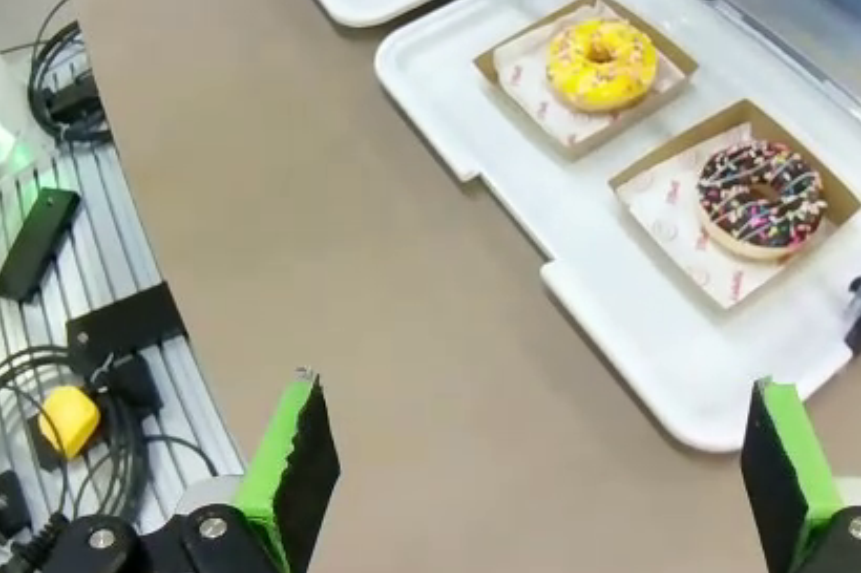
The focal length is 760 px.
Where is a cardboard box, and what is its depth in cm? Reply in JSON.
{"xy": [614, 122], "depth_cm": 60.4}
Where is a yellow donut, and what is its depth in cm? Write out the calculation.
Position in the image: (601, 59)
Opposite edges: (549, 67), (656, 67)
Span in the image = 656 - 549 = 107 px
Physical span ≈ 8.9 cm
Distance = focal length × physical span / span in the image = 760 × 8.9 / 107 = 63.2 cm
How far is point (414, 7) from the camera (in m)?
0.73
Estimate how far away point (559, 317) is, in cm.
52.3
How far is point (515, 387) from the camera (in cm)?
49.7
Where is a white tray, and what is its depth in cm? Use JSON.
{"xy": [689, 353], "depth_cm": 48.9}
